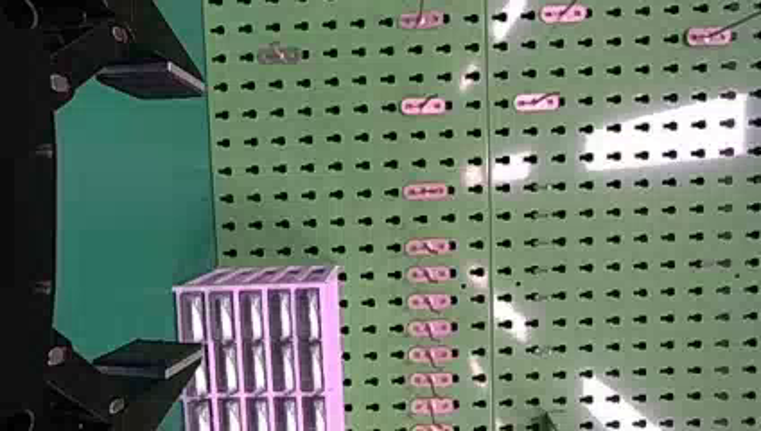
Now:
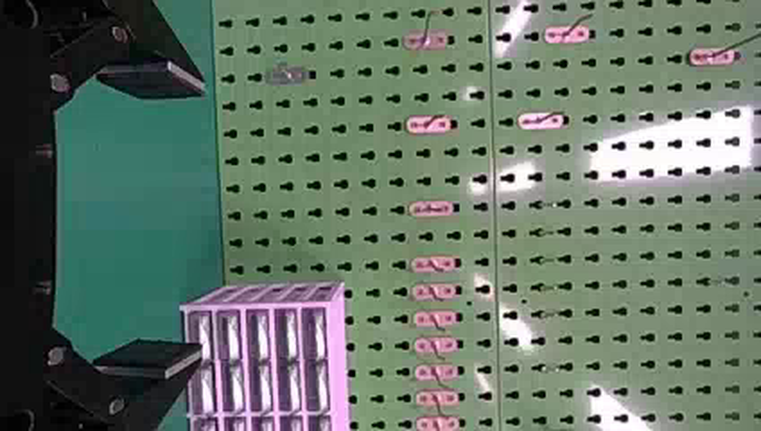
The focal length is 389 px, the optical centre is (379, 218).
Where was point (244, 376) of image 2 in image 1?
[238, 356]
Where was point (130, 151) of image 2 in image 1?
[117, 128]
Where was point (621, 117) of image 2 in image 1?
[617, 99]
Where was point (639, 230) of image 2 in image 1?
[634, 213]
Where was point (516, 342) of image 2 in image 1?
[509, 324]
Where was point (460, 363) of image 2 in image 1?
[454, 346]
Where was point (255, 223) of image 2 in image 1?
[248, 206]
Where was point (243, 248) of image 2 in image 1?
[235, 232]
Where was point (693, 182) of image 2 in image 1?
[687, 164]
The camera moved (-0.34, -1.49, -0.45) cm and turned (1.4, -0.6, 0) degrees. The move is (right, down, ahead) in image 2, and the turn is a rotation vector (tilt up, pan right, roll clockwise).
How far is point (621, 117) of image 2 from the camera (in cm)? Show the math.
In image 1: (617, 99)
Lens distortion: small
Without the rotation = (617, 99) rotated by (-1.4, 0.6, 0) degrees = (621, 109)
Disparity in y = 109 − 117 = -8 px, too small to triangulate
Depth by eye ≈ 70.4 cm
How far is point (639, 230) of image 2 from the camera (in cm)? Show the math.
In image 1: (634, 213)
Lens distortion: small
Without the rotation = (634, 213) rotated by (-1.4, 0.6, 0) degrees = (640, 223)
Disparity in y = 223 − 230 = -7 px, too small to triangulate
Depth by eye ≈ 69.1 cm
